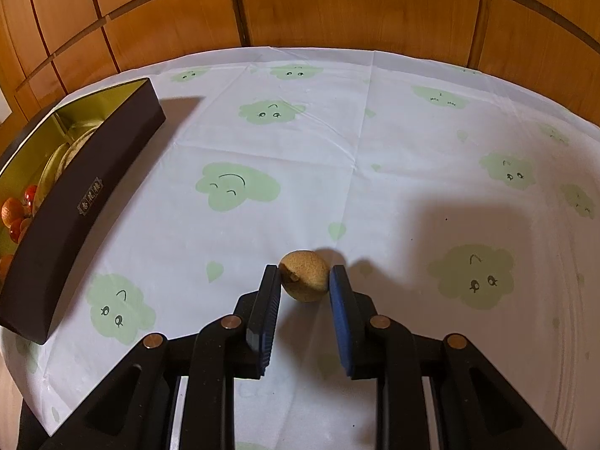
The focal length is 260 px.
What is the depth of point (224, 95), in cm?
27.6
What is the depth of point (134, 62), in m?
0.445
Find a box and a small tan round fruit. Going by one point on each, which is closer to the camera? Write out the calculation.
Box: at (83, 197), depth ≈ 15.3 cm
Small tan round fruit: at (305, 275), depth ≈ 12.2 cm
Comparison: 12.2 < 15.3
Answer: small tan round fruit
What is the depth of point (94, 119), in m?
0.273
